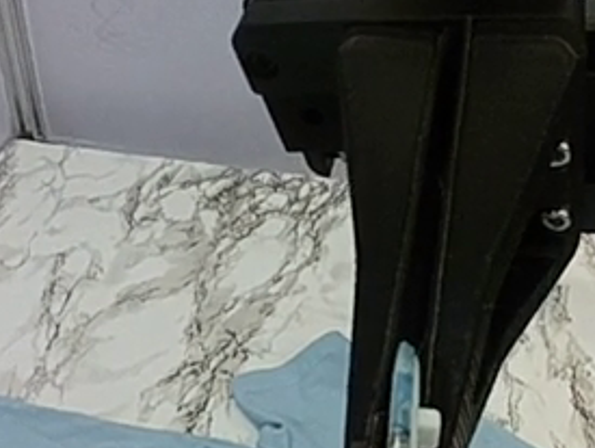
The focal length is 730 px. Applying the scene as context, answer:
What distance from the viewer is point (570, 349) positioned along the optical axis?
55.9cm

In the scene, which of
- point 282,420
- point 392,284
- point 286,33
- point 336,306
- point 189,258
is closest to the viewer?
point 392,284

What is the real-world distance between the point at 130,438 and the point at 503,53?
0.458 m

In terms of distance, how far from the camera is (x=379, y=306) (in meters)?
0.118

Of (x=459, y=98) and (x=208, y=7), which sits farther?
(x=208, y=7)

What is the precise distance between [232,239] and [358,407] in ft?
1.901

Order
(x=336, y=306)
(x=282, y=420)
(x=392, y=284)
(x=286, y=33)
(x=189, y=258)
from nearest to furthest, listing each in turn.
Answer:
(x=392, y=284) < (x=286, y=33) < (x=282, y=420) < (x=336, y=306) < (x=189, y=258)

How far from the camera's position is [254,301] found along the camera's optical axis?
2.039 ft

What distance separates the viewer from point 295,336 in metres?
0.589

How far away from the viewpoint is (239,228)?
0.701 metres

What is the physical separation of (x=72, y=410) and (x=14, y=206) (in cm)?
29.6

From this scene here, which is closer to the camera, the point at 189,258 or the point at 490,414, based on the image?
the point at 490,414

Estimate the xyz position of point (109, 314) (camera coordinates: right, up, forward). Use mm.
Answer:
(-163, -78, 616)

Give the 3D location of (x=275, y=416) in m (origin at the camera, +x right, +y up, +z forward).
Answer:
(-0.017, -0.139, 0.518)

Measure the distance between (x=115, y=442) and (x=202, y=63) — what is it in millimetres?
443

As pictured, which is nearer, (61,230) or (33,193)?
(61,230)

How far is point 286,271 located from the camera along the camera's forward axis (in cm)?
65.0

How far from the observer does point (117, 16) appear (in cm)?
79.1

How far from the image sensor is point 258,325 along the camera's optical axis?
0.602 m

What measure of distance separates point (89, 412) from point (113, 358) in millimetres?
56

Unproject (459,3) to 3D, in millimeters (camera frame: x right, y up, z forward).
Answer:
(30, 42, 132)

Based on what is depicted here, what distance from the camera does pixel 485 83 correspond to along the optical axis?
123 mm

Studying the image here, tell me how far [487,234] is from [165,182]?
67.4 centimetres
